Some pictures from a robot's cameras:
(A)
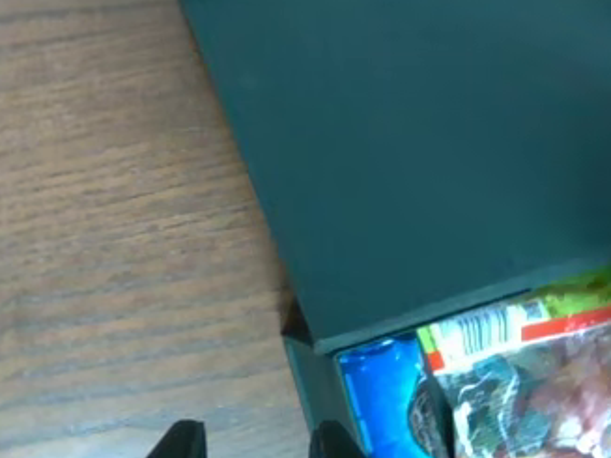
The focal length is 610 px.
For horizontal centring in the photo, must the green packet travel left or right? left
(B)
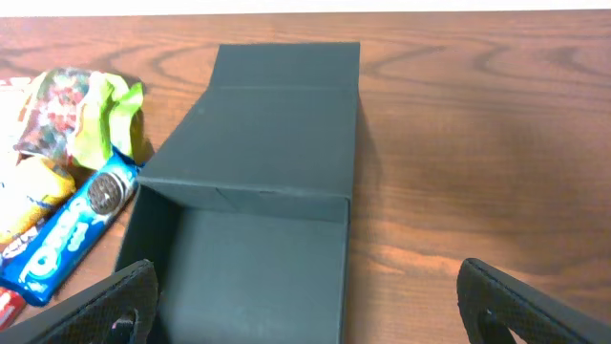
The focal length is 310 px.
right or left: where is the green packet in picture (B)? left
